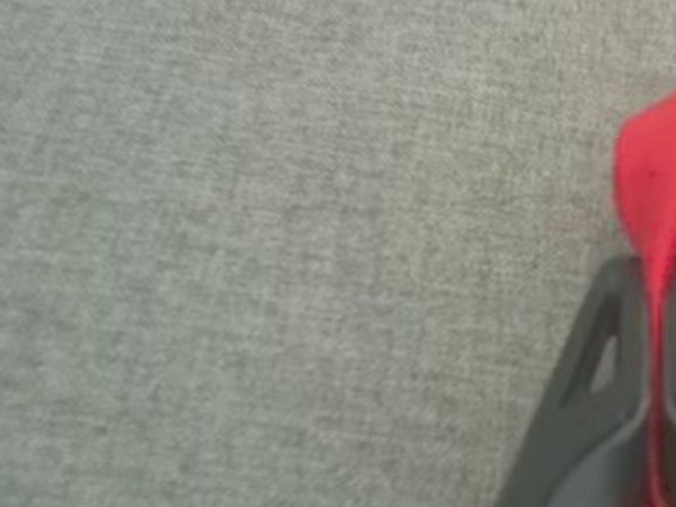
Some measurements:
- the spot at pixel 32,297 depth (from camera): 129 mm
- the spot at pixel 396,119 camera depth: 133 mm
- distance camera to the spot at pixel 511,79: 134 mm
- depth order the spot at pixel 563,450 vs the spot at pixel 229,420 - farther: The spot at pixel 229,420
